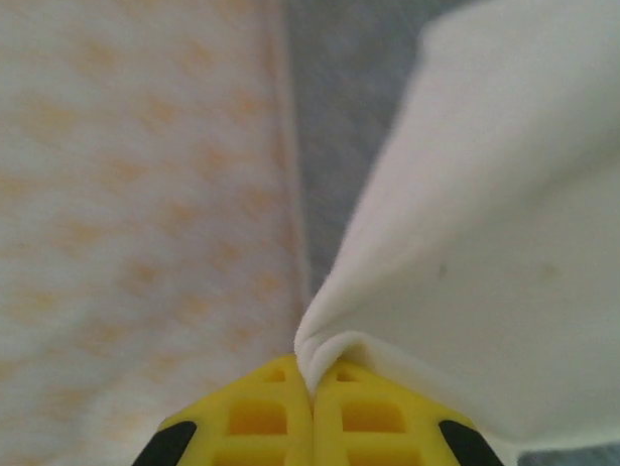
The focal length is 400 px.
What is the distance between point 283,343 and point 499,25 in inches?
22.49

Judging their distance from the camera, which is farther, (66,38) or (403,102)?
(66,38)

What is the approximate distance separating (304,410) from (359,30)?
378 mm

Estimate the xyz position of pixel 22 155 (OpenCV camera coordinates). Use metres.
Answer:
(-0.331, -0.089, 0.452)

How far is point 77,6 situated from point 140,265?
1.058 ft

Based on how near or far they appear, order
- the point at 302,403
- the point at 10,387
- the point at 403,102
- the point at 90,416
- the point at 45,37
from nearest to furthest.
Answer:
the point at 302,403, the point at 403,102, the point at 45,37, the point at 10,387, the point at 90,416

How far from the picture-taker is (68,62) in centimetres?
45.8

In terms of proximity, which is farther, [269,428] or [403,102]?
[403,102]

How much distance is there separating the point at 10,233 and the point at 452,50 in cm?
50.4

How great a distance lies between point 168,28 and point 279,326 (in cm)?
47.7

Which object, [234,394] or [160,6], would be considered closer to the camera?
[234,394]

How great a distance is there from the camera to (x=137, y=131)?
510mm

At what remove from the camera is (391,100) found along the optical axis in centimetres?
35.6

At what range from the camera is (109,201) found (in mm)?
507

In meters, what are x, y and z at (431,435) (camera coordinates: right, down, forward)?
(0.019, 0.031, 0.060)

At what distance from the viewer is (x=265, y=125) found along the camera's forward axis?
601mm

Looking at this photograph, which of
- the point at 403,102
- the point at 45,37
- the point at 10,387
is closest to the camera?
the point at 403,102

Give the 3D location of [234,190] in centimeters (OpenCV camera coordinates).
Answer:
(-11.3, -6.5, 59.3)

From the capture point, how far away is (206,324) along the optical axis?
1.994ft

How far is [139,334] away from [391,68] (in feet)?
1.561

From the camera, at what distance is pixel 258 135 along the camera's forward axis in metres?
0.598

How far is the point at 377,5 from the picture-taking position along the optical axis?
0.344m

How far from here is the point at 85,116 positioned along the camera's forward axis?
0.477 metres
